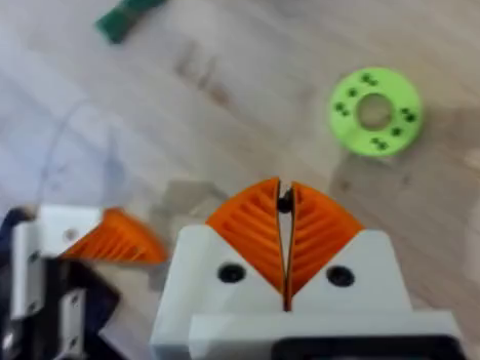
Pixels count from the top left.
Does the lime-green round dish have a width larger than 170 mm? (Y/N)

N.

